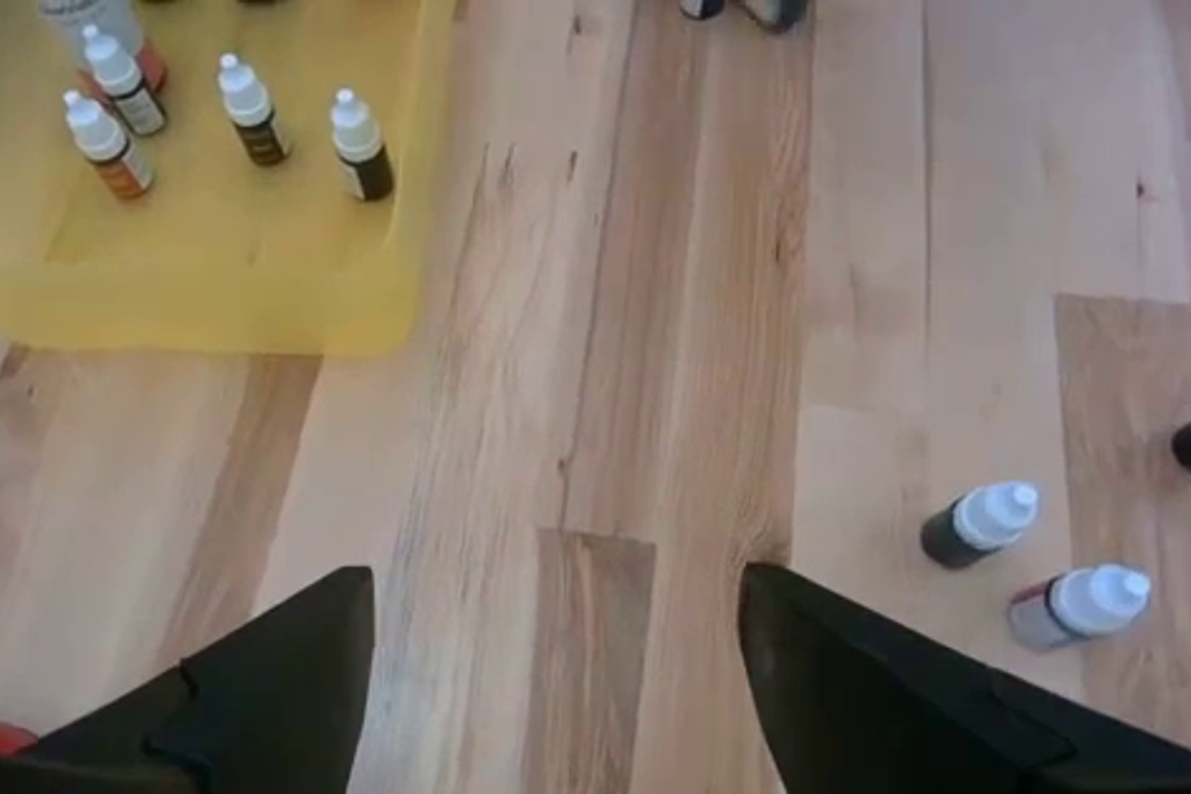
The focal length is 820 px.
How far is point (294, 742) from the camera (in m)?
0.077
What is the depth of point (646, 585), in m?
0.269
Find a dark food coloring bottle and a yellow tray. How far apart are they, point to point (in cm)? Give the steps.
Dark food coloring bottle: pixel (249, 109), depth ≈ 31.8 cm
Yellow tray: pixel (276, 244), depth ≈ 33.2 cm
Difference in the image plane ≈ 4.9 cm
Depth difference = 33.2 - 31.8 = 1.4 cm
Straight-line distance = sqrt(difference in the image plane^2 + depth difference^2) = sqrt(4.9^2 + 1.4^2) = 5.1 cm
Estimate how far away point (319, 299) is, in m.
0.273
